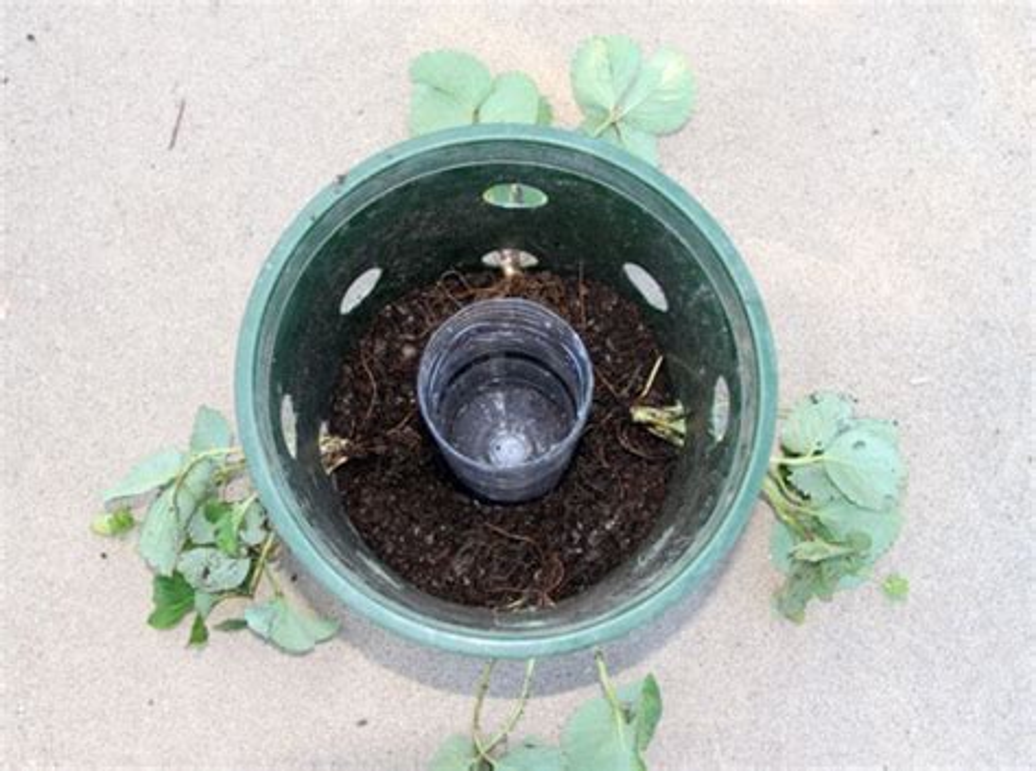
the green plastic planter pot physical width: 1 foot
